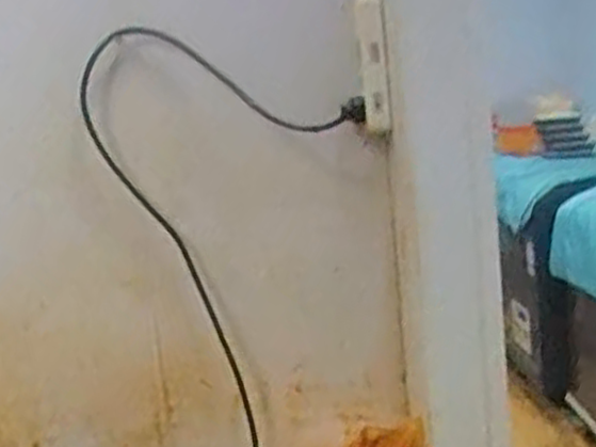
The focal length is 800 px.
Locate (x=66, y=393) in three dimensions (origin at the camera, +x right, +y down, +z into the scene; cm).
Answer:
(-29.7, 21.8, 106.6)

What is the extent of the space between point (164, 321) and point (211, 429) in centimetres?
15.5

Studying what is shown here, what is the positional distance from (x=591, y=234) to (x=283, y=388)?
5.530 ft

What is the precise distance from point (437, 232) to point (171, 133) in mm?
348

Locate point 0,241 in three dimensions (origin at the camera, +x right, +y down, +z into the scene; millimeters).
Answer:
(-377, 22, 1043)

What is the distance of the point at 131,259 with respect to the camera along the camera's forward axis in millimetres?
1015

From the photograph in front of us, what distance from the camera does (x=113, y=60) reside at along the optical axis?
979 mm

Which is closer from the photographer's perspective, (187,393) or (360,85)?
(360,85)

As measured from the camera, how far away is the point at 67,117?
0.989 m

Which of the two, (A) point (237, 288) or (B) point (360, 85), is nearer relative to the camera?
(B) point (360, 85)

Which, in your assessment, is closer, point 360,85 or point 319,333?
point 360,85

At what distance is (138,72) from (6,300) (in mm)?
343

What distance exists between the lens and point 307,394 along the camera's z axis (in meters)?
1.080

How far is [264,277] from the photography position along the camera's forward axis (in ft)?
3.481

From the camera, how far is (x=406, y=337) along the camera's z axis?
1.055 meters

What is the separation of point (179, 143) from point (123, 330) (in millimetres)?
251

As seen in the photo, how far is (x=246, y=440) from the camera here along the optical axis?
106.5cm

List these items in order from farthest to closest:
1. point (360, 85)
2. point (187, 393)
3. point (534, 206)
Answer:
1. point (534, 206)
2. point (187, 393)
3. point (360, 85)

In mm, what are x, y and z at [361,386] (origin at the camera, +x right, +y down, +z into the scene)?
(85, 216, 1073)

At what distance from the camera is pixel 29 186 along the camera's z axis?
1019mm

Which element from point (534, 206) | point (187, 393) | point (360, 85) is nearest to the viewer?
point (360, 85)

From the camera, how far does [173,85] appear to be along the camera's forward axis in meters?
0.967

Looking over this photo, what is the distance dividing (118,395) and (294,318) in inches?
9.65
